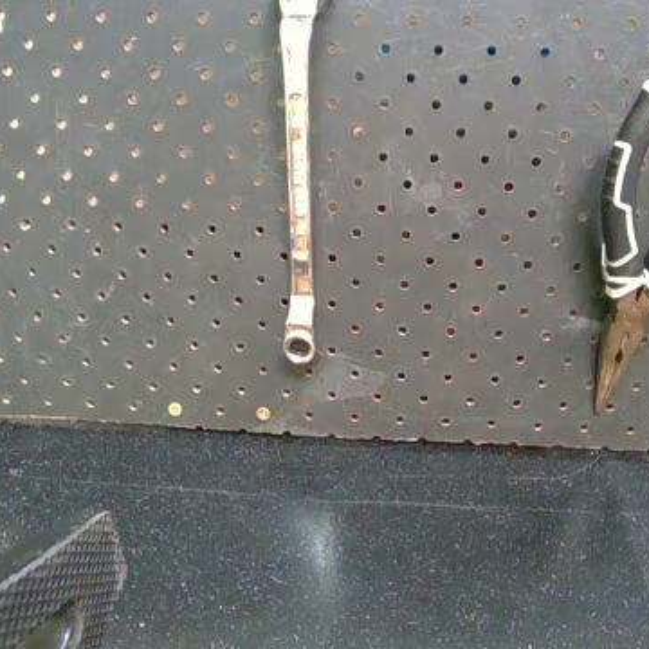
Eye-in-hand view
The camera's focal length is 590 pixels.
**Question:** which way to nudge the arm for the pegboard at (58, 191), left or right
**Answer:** left

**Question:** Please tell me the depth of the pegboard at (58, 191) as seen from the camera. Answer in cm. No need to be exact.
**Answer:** 31

